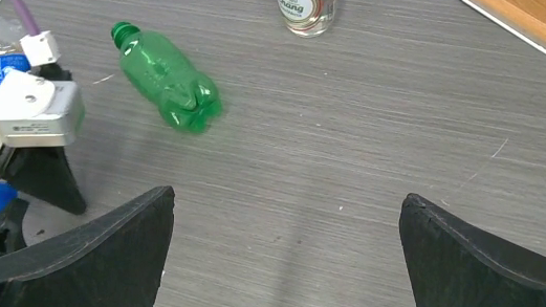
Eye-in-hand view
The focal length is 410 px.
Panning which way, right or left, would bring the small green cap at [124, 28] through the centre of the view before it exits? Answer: Left.
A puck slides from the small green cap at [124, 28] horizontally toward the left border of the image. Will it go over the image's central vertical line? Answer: No.
